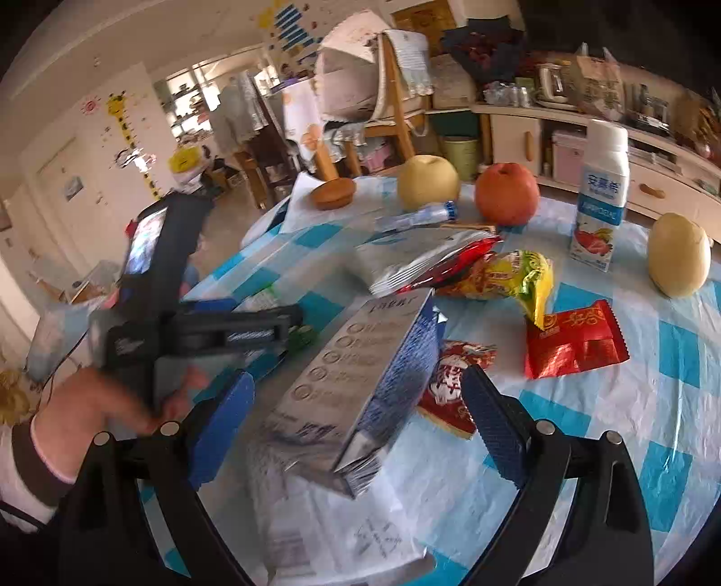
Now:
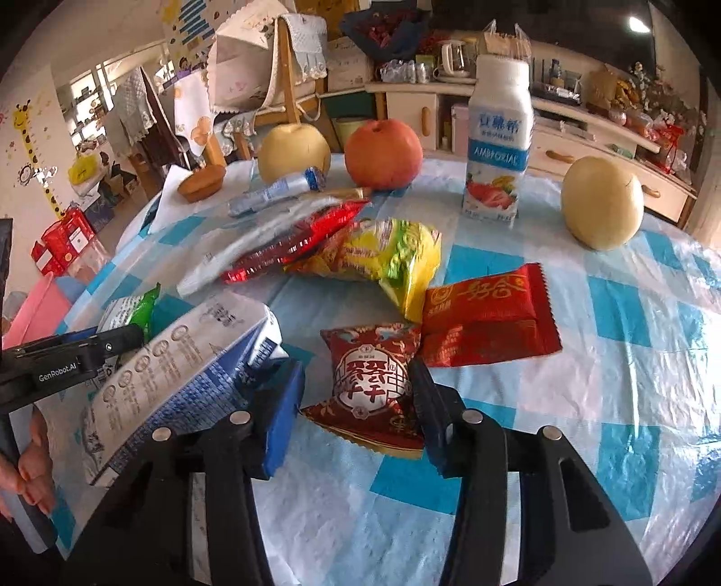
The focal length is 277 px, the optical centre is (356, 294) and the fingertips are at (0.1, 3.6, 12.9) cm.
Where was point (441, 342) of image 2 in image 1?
[547, 357]
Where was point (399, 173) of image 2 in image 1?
[519, 213]
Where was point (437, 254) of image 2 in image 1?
[551, 283]
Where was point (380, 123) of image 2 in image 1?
[504, 165]
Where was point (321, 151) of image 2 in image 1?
[453, 183]
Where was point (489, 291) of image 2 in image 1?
[584, 319]
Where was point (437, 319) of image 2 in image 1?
[546, 340]
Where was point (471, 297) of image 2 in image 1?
[573, 324]
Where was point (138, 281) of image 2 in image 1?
[276, 275]
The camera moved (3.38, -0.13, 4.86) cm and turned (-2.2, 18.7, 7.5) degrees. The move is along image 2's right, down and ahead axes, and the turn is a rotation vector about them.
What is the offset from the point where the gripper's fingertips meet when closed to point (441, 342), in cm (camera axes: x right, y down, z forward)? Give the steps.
Match in image 1: (547, 357)
Lens distortion: too large to triangulate
Estimated depth ≈ 13.1 cm
Right of the camera ≈ 4.2 cm
Down from the camera ≈ 2.4 cm
From the fingertips = (right, down, depth) − fingertips = (4.2, 2.4, 13.1) − (0.1, 3.6, 12.9) = (4.1, -1.2, 0.2) cm
Between the fingers? maybe
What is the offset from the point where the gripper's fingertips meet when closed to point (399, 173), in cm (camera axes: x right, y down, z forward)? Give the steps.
Match in image 1: (519, 213)
Lens distortion: too large to triangulate
Estimated depth ≈ 23.4 cm
Right of the camera ≈ 3.9 cm
Down from the camera ≈ -11.0 cm
From the fingertips = (right, down, depth) − fingertips = (3.9, -11.0, 23.4) − (0.1, 3.6, 12.9) = (3.8, -14.6, 10.5) cm
Between the fingers? no
